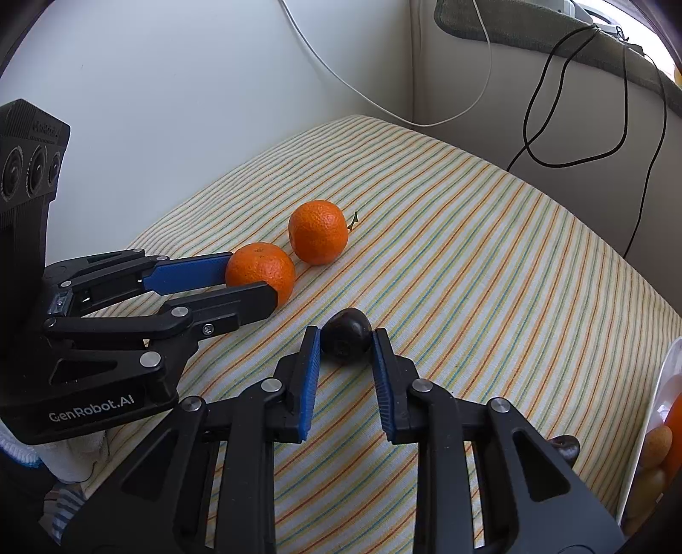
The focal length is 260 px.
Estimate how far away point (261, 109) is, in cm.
23.1
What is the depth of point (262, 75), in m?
0.204
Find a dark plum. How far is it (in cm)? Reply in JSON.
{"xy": [345, 335], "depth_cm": 11.0}
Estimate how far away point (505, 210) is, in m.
0.167
